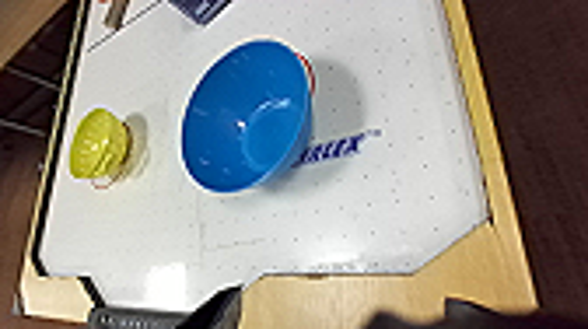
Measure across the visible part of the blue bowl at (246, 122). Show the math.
Real size ~ 14.8 cm
Edge pixels: (246, 43), (246, 187)
Apparent size = 187 - 43 = 144 px
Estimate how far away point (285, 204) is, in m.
0.321
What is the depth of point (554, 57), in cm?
86.8
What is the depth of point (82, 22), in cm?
83.0
